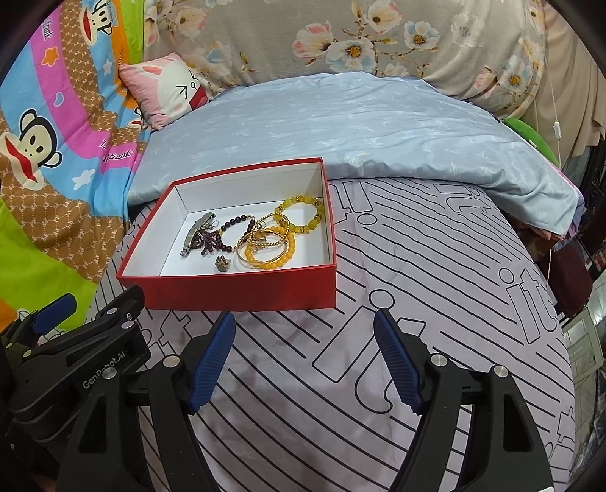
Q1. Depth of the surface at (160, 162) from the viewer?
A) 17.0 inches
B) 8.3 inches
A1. A

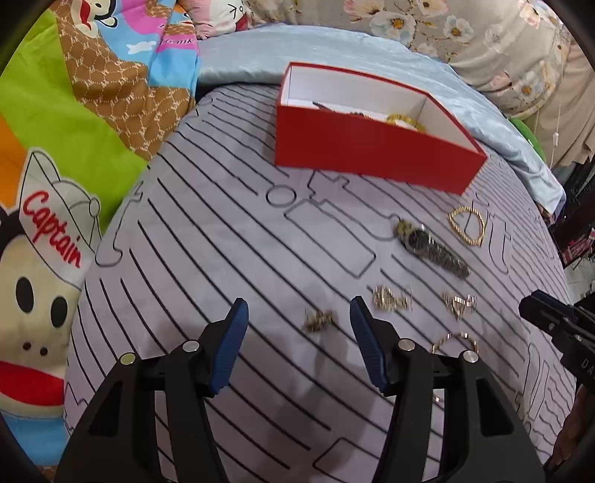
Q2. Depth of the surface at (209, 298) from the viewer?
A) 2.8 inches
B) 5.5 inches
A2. B

